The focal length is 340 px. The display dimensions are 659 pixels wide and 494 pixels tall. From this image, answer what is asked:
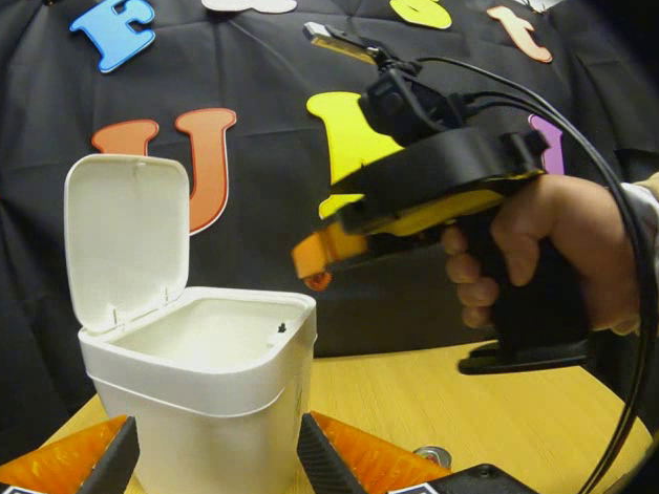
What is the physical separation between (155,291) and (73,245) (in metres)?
0.14

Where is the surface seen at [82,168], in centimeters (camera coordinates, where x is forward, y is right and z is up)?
(21.7, -19.7, 8.3)

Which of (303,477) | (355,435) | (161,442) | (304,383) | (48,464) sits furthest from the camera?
(303,477)

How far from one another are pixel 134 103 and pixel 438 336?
908mm

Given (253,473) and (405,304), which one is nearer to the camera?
(253,473)

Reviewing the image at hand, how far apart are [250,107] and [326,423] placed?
0.66 metres

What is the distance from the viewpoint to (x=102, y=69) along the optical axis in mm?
547

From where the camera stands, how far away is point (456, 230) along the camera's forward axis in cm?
18.1

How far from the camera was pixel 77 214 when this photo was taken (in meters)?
0.22

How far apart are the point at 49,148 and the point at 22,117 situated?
0.15 meters

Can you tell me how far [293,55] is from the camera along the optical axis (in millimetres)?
623

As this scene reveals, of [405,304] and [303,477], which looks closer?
[303,477]

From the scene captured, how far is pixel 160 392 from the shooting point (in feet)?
0.66

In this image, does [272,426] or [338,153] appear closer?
[272,426]

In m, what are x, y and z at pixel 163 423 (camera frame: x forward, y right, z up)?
(0.210, -0.125, -0.162)

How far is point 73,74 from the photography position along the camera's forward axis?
528mm

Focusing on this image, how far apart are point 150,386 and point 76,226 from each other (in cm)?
16.3

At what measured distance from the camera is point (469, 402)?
546 mm

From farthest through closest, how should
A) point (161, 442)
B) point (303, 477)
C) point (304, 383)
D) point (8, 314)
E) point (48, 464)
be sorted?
point (8, 314) > point (303, 477) > point (304, 383) > point (161, 442) > point (48, 464)

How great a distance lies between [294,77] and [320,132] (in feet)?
0.51

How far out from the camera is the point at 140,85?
57.5 cm

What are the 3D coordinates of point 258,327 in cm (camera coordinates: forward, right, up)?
(39.4, -8.5, -11.3)

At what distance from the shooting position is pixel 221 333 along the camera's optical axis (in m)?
0.41
